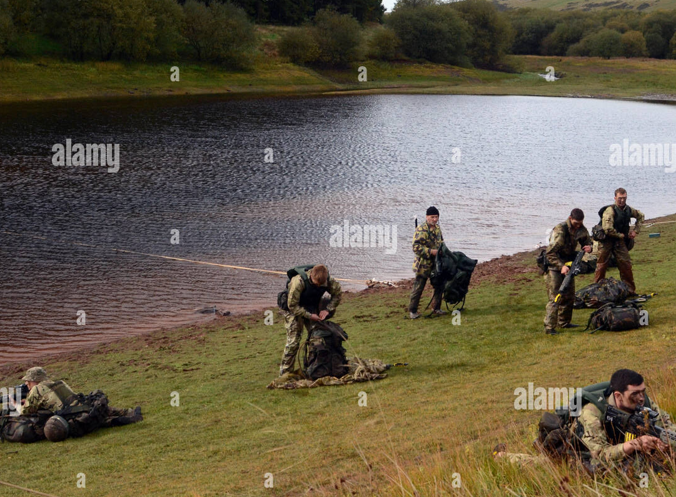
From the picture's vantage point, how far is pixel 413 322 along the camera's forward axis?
19116 mm

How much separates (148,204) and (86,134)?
923 inches

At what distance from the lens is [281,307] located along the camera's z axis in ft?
48.0

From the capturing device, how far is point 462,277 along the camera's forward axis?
18.6 m

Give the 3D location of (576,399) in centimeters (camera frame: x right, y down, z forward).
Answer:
(272, 173, 877)

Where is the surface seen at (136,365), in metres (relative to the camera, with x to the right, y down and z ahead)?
(-4.65, 2.69, 17.99)

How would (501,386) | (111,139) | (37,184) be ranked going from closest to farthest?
(501,386) → (37,184) → (111,139)

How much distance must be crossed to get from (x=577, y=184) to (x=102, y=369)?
34235 millimetres

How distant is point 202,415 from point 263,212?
941 inches

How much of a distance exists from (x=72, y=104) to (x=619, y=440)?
77170 mm

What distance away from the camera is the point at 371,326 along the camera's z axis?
1943cm

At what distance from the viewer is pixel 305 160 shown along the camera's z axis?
172ft

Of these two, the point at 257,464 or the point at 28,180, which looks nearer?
the point at 257,464

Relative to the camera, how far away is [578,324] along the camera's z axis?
16710 mm

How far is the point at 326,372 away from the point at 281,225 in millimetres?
19926

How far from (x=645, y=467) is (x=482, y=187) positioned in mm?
37789

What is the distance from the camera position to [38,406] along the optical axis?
13240 mm

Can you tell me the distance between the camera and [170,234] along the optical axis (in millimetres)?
32485

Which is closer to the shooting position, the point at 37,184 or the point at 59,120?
the point at 37,184

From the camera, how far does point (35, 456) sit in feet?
40.6

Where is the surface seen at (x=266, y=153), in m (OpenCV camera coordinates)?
(-4.95, -6.55, 53.98)

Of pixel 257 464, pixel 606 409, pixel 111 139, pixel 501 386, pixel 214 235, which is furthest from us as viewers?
pixel 111 139

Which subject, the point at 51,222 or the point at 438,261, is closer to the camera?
the point at 438,261
